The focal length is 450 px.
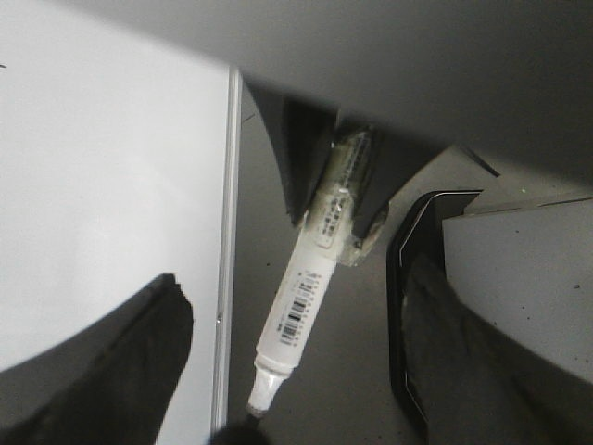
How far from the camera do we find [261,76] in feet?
0.242

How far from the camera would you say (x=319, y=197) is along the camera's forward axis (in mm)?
147

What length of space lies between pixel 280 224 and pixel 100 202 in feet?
2.533

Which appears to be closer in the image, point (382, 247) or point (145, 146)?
point (145, 146)

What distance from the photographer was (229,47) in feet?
0.231

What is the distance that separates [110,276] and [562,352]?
21.16 inches

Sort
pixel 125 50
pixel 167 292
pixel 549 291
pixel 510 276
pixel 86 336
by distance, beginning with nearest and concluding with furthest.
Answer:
pixel 86 336
pixel 167 292
pixel 125 50
pixel 549 291
pixel 510 276

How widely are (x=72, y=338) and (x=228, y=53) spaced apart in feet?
0.191

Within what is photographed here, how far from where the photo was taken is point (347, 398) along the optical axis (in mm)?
1014

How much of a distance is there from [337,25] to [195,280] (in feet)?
1.155

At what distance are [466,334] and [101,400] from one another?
6.7cm

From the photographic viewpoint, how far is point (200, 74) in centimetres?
41.6

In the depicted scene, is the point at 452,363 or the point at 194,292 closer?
the point at 452,363

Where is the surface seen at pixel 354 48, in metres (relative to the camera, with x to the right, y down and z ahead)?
(0.008, -0.022, 0.064)

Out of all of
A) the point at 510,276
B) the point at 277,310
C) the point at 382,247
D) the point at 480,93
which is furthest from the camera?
the point at 382,247

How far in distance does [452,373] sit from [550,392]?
0.073 feet

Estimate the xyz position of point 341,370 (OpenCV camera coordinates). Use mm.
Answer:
(99, 377, 1022)

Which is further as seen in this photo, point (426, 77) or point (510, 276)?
point (510, 276)

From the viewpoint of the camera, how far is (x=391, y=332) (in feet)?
3.310

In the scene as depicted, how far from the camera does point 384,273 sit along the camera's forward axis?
105.0 centimetres

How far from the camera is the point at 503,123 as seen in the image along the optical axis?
66 mm

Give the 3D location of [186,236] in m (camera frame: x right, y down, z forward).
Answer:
(-0.094, 0.030, 0.385)

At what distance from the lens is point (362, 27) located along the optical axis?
0.060m
